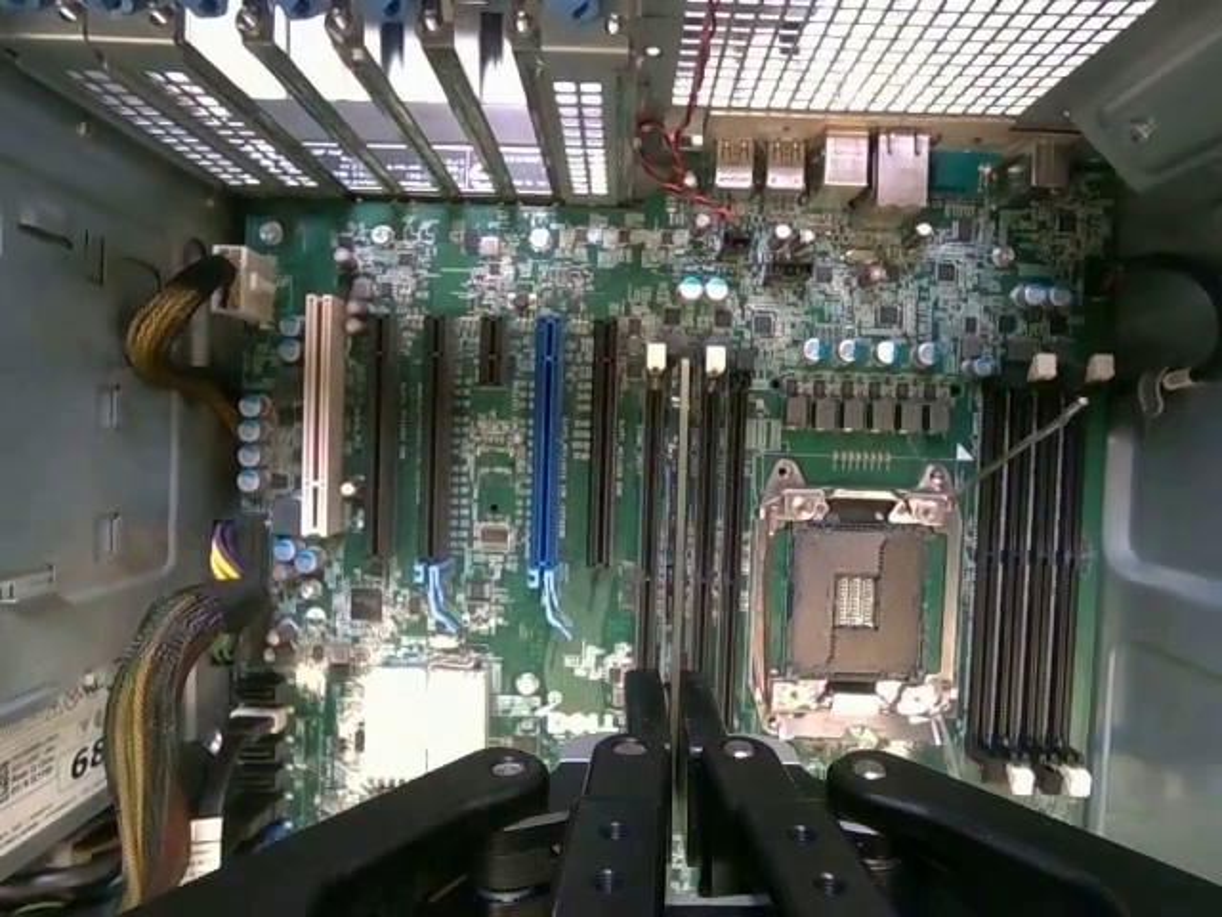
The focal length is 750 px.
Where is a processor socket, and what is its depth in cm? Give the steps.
Location: (854, 595)
Opposite edges: (849, 731), (859, 488)
Size in the image = √((859 − 849)² + (731 − 488)²) = 243 px
Actual size ≈ 8.9 cm
Depth = focal length × actual size / size in the image = 750 × 8.9 / 243 = 27.5 cm
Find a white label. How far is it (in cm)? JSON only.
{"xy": [56, 763], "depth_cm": 20.5}
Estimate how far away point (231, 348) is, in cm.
27.6
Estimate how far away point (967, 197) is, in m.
0.273
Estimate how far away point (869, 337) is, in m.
0.276
